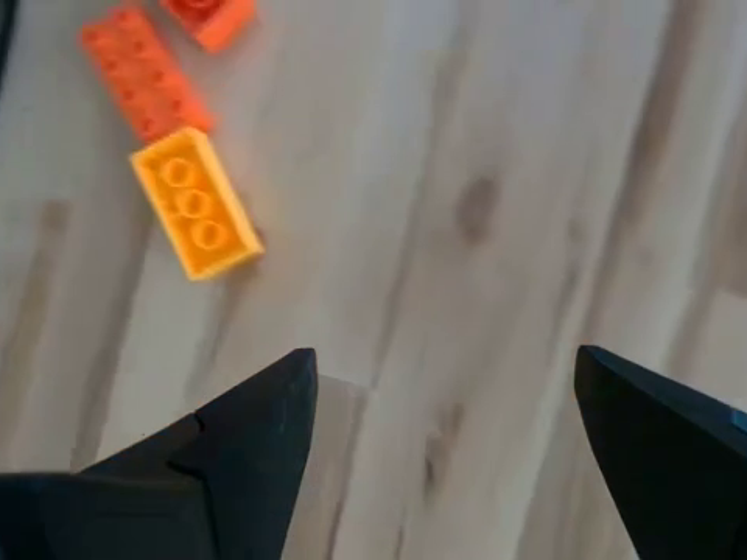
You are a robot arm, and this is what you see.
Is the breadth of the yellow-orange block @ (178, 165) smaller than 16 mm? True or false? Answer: False
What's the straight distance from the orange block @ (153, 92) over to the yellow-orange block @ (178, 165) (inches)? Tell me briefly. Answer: A string stretched from the orange block @ (153, 92) to the yellow-orange block @ (178, 165) would measure 1.5 in.
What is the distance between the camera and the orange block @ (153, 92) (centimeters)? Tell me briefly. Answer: Seen from the camera, the orange block @ (153, 92) lies at a depth of 24.1 cm.
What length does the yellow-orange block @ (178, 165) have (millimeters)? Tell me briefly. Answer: The physical length of the yellow-orange block @ (178, 165) comes to roughly 67 mm.
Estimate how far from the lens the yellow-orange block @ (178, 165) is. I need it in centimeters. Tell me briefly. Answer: The yellow-orange block @ (178, 165) lies at roughly 23.8 cm from the camera.
